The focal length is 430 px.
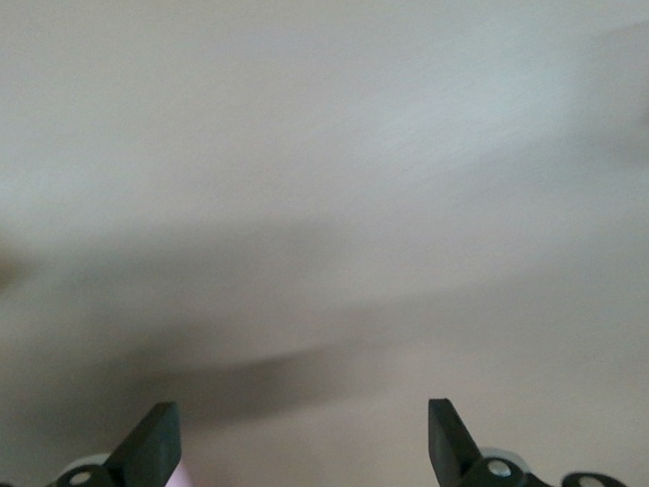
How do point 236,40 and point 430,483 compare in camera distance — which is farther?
point 430,483

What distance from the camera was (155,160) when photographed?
0.239m

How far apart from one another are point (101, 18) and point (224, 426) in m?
0.242

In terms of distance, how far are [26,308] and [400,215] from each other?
0.223 m

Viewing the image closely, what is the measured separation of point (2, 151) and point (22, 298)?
0.272 ft

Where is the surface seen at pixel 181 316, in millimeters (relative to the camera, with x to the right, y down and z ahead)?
(-84, 43, 250)

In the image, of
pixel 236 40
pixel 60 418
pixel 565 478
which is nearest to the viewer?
pixel 565 478

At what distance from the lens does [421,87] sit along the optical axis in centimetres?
23.8

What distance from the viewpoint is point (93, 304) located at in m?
0.247

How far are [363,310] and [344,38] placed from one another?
15.5 centimetres

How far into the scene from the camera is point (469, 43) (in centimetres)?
23.6

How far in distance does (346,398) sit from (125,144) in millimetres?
197

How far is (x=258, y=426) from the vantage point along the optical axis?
26.1cm

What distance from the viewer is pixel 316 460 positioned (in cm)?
26.5

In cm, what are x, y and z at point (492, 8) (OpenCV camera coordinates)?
(9.4, -13.1, 23.4)

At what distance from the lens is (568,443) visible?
0.884ft

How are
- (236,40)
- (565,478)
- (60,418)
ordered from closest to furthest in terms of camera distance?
(565,478) < (236,40) < (60,418)

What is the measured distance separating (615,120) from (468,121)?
0.288 ft

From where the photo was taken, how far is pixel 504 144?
0.799ft

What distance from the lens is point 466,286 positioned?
25.4 centimetres

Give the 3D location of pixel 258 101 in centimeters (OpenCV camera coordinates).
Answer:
(-3.7, -7.9, 23.7)

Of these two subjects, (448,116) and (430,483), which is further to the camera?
(430,483)

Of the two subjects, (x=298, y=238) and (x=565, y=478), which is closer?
(x=565, y=478)
